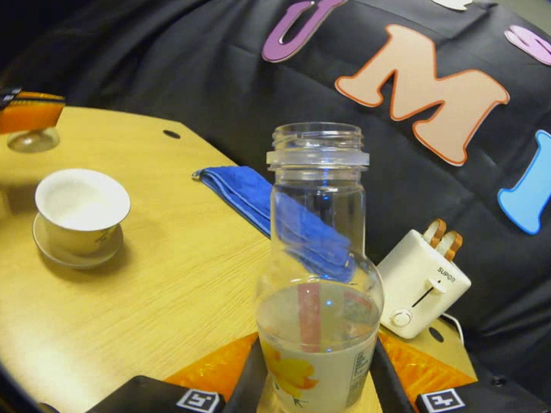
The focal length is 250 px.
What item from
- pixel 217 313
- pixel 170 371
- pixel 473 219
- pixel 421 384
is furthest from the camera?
pixel 473 219

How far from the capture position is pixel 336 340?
0.226 feet

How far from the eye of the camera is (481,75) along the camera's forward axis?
30.2 centimetres

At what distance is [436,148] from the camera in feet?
1.255

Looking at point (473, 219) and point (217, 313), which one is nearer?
point (217, 313)

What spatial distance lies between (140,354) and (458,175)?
54.4 centimetres

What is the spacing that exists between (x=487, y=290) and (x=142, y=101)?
1.075 m

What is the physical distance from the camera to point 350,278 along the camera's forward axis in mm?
76

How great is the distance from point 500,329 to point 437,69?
0.705 m

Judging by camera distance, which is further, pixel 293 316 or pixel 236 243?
pixel 236 243

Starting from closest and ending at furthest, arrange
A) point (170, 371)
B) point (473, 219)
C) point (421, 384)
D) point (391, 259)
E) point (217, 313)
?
point (421, 384) < point (170, 371) < point (217, 313) < point (391, 259) < point (473, 219)

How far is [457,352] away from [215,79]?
98.3 centimetres

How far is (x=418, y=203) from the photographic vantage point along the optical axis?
0.415 m

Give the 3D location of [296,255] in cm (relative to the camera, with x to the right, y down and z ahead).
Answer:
(0.7, 1.8, 8.0)

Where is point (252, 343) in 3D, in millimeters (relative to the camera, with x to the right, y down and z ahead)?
(-15, 78, 108)

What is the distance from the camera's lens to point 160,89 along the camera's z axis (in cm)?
61.4

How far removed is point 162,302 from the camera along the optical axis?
0.184 meters

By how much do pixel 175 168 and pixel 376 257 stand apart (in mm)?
460

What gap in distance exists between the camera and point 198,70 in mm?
605

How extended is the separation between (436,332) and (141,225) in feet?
1.798

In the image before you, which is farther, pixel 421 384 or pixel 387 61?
pixel 387 61

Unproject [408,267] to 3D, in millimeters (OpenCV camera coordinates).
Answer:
(167, 87, 269)

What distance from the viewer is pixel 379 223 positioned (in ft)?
1.503
